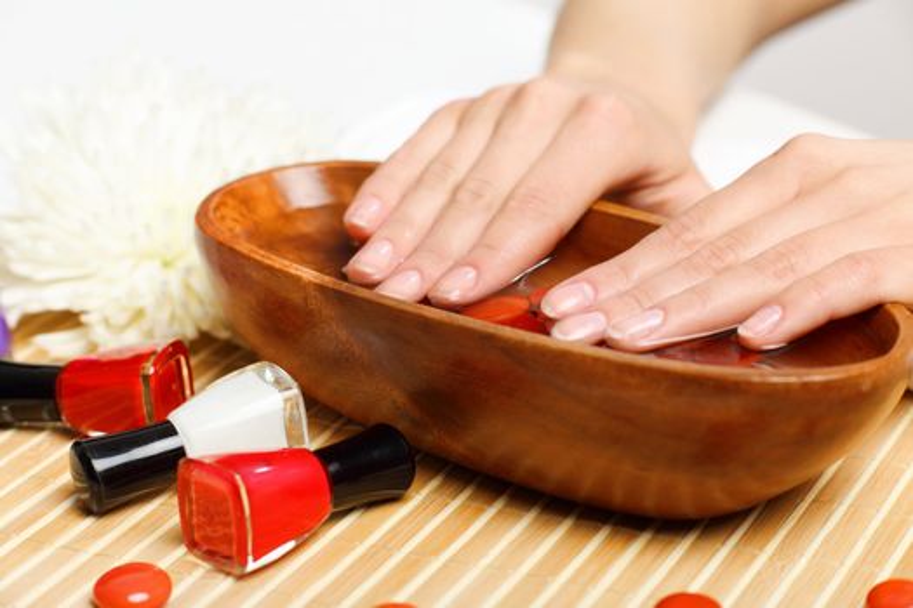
Please report the distance between the lens and the red nail polish bottle at [284, 495].
=> Somewhere near 50.9 centimeters.
Depth of the black bottle cap at [124, 464] from the viewer?
=> The depth is 53.0 centimeters.
Compute the norm of the vector from the white nail polish bottle at [192, 435] to the black bottle cap at [124, 464].
=> The distance is about 2.0 centimeters.
What distance separates the white nail polish bottle at [192, 435] from the camera?
=> Close to 53.7 centimeters.
Please compute the straight-line distance between the red nail polish bottle at [284, 495] and the surface at [863, 224].
=> Close to 17.7 centimeters.
Depth reading at the surface at [863, 224]?
=> About 56.1 centimeters from the camera.
